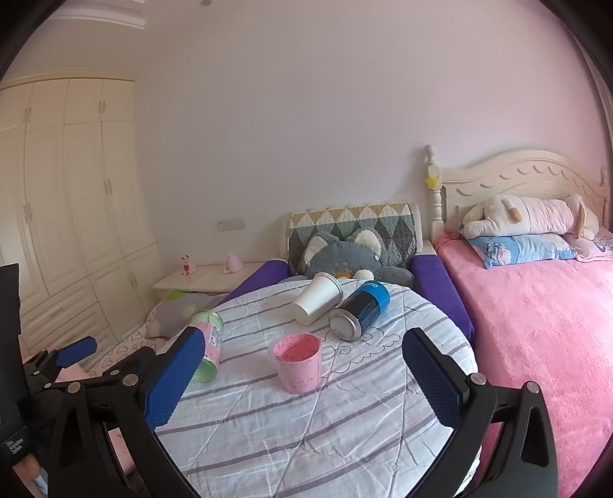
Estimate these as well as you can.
nearer of the point at x=323, y=278 and the point at x=296, y=123: the point at x=323, y=278
the point at x=125, y=306 z distance from camera: 1.61m
the point at x=345, y=338 camera depth: 0.37m
lens-to-point at x=293, y=141 distance: 1.28m
